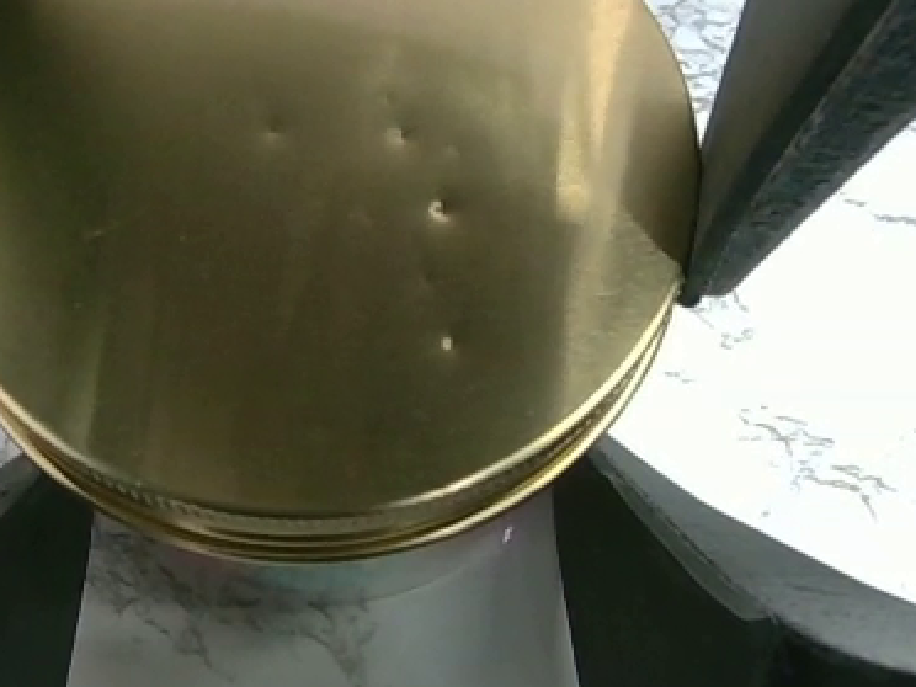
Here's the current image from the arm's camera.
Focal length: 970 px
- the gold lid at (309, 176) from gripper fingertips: 6 cm.
